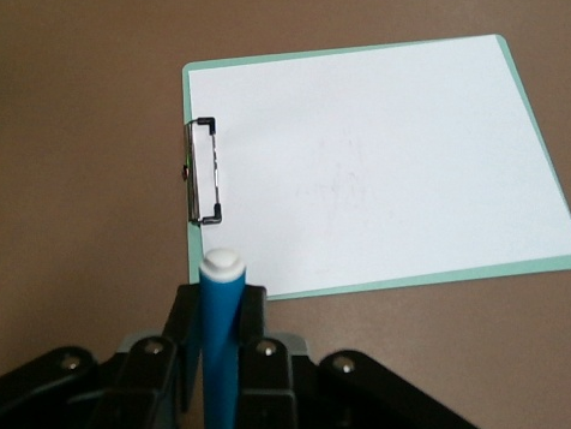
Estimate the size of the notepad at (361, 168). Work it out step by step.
Physical size ≈ 28.4 cm
Opposite edges: (217, 182), (547, 152)
Size in pixels = √((547 − 217)² + (182 − 152)²) = 331 px
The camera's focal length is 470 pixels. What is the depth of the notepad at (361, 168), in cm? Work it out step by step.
Depth = focal length × physical size / size in pixels = 470 × 28.4 / 331 = 40.3 cm
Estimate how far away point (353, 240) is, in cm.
36.9
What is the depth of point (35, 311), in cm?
35.5
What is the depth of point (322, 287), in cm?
35.6
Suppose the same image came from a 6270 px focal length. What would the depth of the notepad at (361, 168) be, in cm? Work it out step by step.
Depth = focal length × physical size / size in pixels = 6270 × 28.4 / 331 = 538.0 cm
